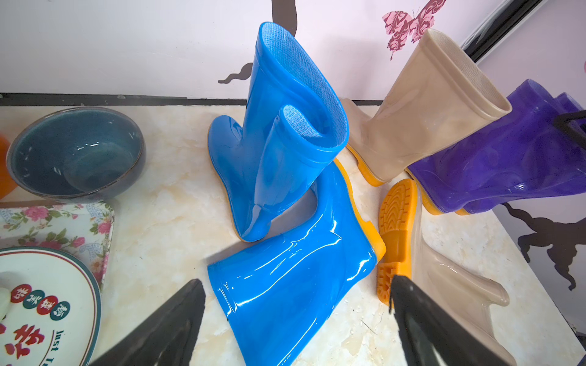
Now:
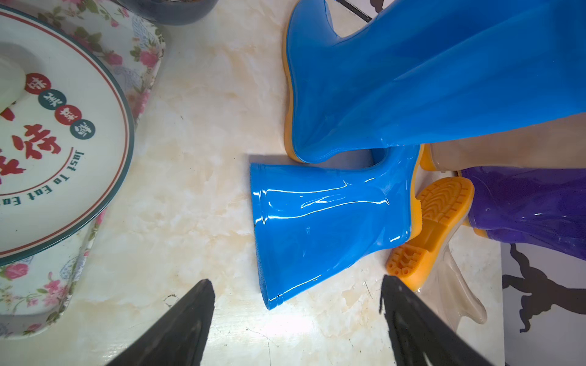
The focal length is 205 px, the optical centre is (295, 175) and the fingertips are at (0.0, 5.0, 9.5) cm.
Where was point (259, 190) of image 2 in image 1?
[220, 286]
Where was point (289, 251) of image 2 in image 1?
[266, 327]
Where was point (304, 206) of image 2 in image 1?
[265, 279]
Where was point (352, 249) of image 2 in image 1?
[326, 295]
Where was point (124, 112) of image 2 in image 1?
[88, 279]
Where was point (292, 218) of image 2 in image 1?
[260, 296]
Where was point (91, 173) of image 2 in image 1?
[71, 345]
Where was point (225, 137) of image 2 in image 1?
[181, 254]
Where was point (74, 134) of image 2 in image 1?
[53, 318]
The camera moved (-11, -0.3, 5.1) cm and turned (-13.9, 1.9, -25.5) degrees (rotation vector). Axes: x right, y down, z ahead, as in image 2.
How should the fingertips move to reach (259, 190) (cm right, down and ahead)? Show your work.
Match in image 1: (220, 286)
Lens distortion: small
With the camera's turn undone = (220, 286) rotated by (13.9, -1.9, 25.5) degrees = (190, 190)
Parallax in x = 190 - 259 = -69 px
Pixels from centre = 190 - 295 = -105 px
Depth = (focal length * move right - pixels from centre * move ahead) / parallax = (205 * (-11) - (-105) * 5.1) / (-69) = (-2255 - (-535.5)) / (-69) = -1719.5 / (-69) = 24.9 cm
Right of the camera = (x - centre x) * depth / focal length = (259 - 295) * 24.9 / 205 = -4.4 cm
Down from the camera = (y - centre y) * depth / focal length = (190 - 175) * 24.9 / 205 = 1.8 cm
From the fingertips = (right, down, depth) - fingertips = (-4.4, 1.8, 24.9) - (0.0, 5.0, 9.5) = (-4.4, -3.2, 15.4) cm
Is that point where the fingertips would close? no
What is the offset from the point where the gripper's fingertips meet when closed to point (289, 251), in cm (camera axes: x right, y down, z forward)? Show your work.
Match in image 1: (266, 327)
Lens distortion: small
With the camera's turn undone = (266, 327) rotated by (13.9, -1.9, 25.5) degrees = (218, 239)
Parallax in x = 218 - 289 = -71 px
Pixels from centre = 218 - 295 = -77 px
Depth = (focal length * move right - pixels from centre * move ahead) / parallax = (205 * (-11) - (-77) * 5.1) / (-71) = (-2255 - (-392.7)) / (-71) = -1862.3 / (-71) = 26.2 cm
Right of the camera ~ -0.7 cm
Down from the camera ~ 9.1 cm
From the fingertips = (right, down, depth) - fingertips = (-0.7, 9.1, 26.2) - (0.0, 5.0, 9.5) = (-0.7, 4.1, 16.7) cm
Is that point where the fingertips would close? no
